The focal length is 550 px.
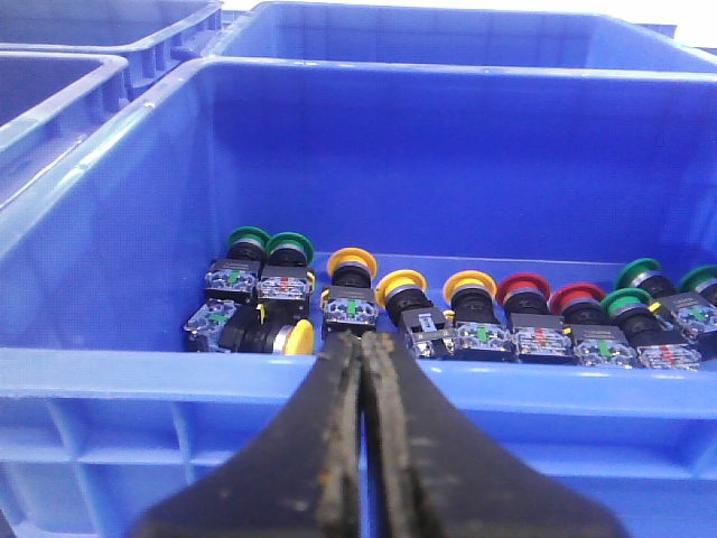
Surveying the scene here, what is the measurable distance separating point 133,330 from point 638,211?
0.381 m

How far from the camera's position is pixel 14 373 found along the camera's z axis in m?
0.134

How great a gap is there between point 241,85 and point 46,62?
0.136 m

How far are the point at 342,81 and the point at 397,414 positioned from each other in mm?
344

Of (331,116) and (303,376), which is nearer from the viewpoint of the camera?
(303,376)

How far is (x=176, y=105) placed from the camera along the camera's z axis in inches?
13.13

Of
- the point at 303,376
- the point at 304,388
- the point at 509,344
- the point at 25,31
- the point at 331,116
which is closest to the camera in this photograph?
the point at 304,388

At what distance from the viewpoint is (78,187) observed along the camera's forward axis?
0.222 m

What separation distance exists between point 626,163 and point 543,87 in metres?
0.092

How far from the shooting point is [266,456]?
0.228 ft

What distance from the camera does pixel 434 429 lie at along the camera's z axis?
0.250ft

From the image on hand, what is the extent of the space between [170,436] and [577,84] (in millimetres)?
357

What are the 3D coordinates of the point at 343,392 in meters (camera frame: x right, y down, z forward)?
(-0.003, 0.024, 0.091)

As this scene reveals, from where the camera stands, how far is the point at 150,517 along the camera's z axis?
0.055 meters

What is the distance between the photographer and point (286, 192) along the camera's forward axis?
17.17 inches

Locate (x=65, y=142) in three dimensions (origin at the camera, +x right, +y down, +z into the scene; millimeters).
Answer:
(-162, -57, 308)

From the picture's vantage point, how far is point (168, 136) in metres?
0.321

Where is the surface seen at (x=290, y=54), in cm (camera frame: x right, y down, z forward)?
(-8.4, -23.6, 68.1)

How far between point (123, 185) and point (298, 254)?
16.4 centimetres

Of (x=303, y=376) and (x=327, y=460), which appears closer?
(x=327, y=460)

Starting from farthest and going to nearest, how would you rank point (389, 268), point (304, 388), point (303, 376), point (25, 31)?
point (25, 31) > point (389, 268) > point (303, 376) > point (304, 388)

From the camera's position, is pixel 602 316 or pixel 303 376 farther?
pixel 602 316

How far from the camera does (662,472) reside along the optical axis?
0.167 metres
